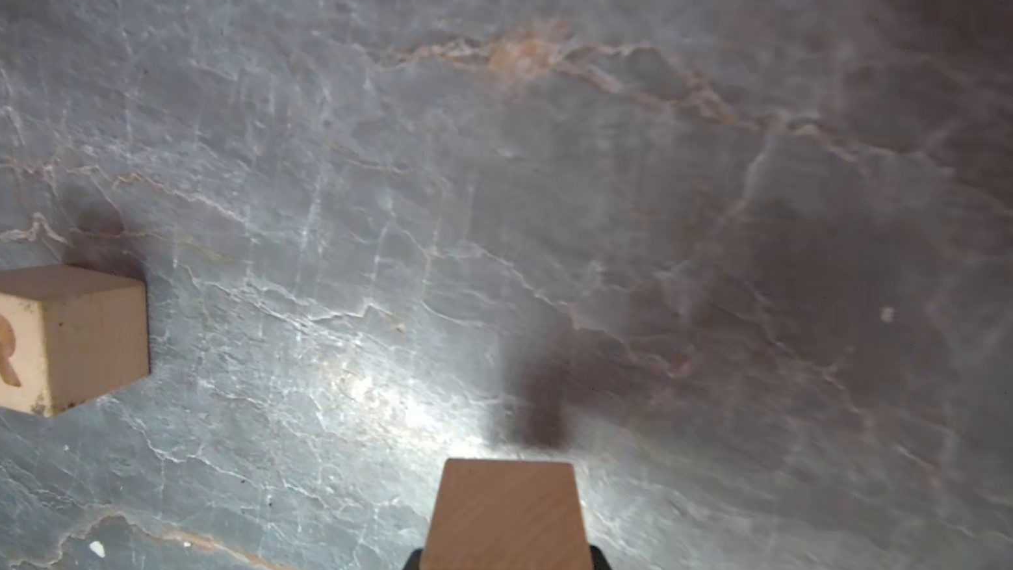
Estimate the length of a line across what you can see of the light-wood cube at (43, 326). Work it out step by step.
Real span ≈ 4.1 cm
Edges: (37, 267), (53, 415)
Span in the image = √((53 − 37)² + (415 − 267)²) = 149 px
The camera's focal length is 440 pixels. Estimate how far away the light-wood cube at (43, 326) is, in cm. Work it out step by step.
Distance = focal length × real span ÷ span in the image = 440 × 4.1 ÷ 149 = 12.1 cm
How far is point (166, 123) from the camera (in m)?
0.127
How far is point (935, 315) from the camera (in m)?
0.111
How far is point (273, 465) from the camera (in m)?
0.149
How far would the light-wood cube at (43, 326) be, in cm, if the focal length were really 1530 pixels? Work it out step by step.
Distance = focal length × real span ÷ span in the image = 1530 × 4.1 ÷ 149 = 42.1 cm
